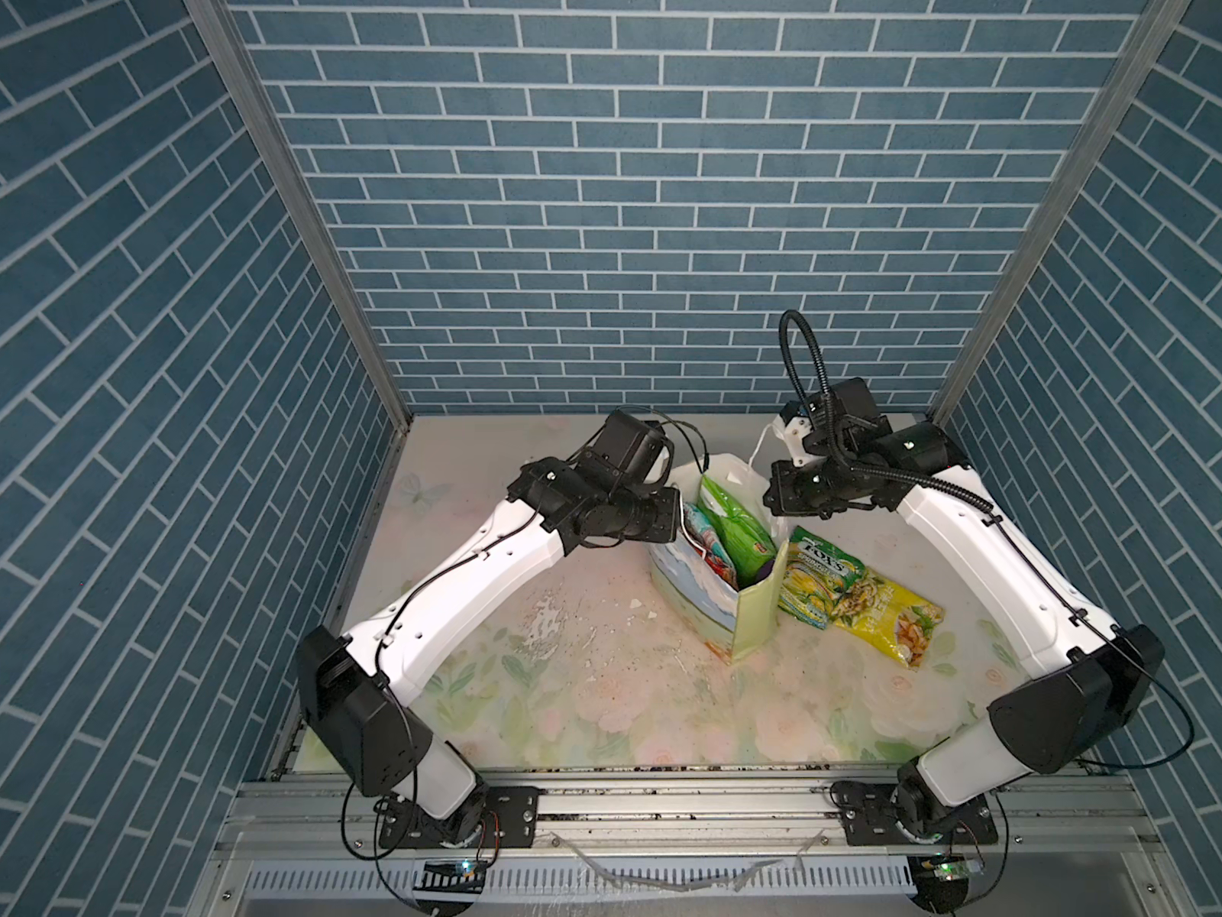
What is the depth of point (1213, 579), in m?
0.665
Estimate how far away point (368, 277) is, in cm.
100.4
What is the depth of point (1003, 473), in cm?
105.5
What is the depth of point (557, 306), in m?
1.058
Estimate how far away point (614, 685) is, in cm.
87.0
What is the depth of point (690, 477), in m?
0.848
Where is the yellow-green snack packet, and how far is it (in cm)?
(873, 607), 91.2 cm
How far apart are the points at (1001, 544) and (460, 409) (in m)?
1.089
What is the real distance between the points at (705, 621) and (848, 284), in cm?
66.0
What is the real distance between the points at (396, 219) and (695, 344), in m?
0.569
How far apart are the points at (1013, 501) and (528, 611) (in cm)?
88.9
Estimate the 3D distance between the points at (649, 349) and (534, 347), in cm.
23.2
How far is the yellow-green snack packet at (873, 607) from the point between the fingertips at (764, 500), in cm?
29.9
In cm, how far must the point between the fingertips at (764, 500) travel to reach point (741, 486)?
6.3
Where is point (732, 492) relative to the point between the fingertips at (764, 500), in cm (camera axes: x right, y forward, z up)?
-3.3, 7.8, 0.7
